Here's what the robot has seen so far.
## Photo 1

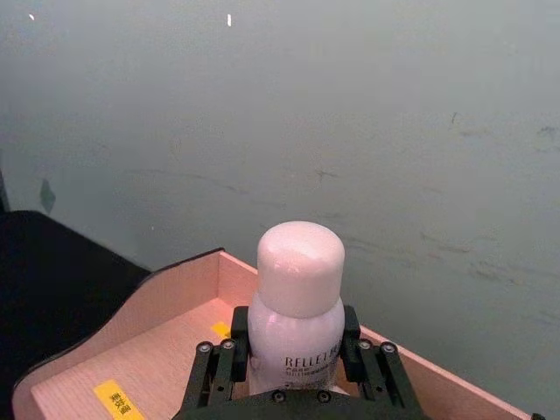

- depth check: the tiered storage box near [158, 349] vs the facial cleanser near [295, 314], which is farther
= tiered storage box
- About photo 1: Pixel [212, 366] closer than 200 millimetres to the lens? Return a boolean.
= true
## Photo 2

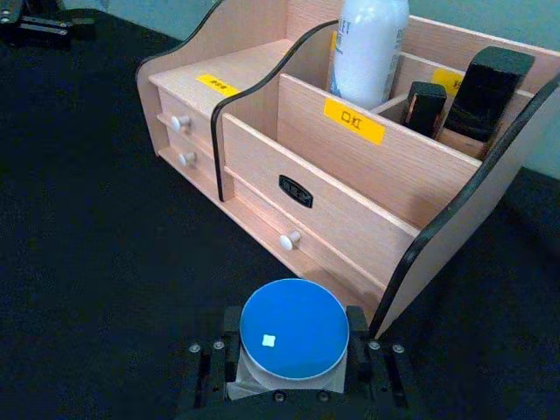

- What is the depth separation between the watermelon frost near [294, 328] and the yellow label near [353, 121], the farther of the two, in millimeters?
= 86
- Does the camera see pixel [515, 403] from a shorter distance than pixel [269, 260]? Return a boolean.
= true
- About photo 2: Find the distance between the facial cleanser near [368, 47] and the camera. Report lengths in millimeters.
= 219
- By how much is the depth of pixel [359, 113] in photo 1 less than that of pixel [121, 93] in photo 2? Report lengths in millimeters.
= 155
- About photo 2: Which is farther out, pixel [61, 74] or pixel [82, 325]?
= pixel [61, 74]
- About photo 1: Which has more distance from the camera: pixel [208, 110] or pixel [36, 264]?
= pixel [36, 264]
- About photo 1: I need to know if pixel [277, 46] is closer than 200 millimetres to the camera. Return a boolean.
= false
